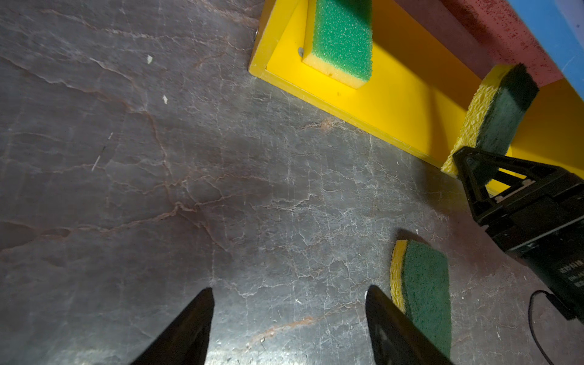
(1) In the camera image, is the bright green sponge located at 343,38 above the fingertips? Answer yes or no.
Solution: Yes.
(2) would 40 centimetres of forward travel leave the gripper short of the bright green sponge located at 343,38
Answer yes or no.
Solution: No.
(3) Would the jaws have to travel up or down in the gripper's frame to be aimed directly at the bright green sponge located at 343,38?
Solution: up
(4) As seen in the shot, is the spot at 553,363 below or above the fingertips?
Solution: Below.
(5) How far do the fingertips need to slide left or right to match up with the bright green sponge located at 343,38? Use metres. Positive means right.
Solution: 0.051
